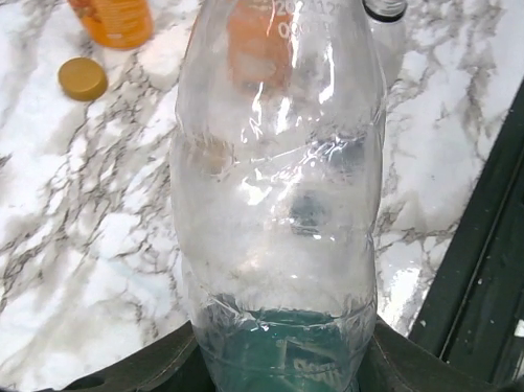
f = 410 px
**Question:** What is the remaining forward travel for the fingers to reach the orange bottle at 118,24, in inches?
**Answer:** 12.3 in.

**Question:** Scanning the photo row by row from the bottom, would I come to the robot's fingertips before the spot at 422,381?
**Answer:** No.

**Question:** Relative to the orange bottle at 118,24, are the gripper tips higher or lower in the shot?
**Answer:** In the shot, the gripper tips appear lower than the orange bottle at 118,24.

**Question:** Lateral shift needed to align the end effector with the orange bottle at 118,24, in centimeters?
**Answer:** Should be 16.5 cm left.

